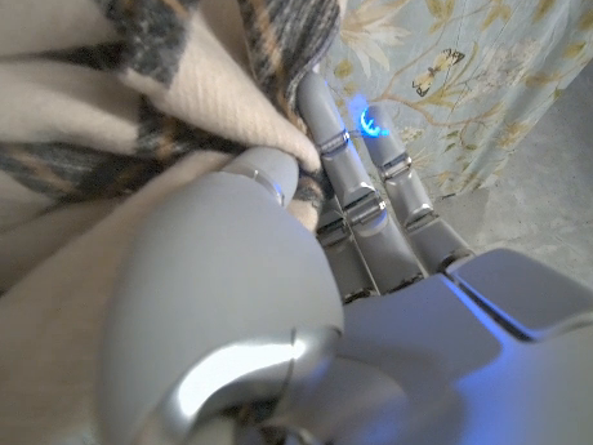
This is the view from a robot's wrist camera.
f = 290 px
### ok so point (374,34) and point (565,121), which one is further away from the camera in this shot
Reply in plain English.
That would be point (565,121).

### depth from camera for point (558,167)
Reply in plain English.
89.4 cm or so.

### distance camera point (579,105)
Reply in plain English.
The camera is 95.9 cm from point (579,105).

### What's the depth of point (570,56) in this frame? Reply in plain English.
Point (570,56) sits about 42.5 cm away.

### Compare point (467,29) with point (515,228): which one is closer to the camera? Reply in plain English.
Point (467,29) is nearer the lens.

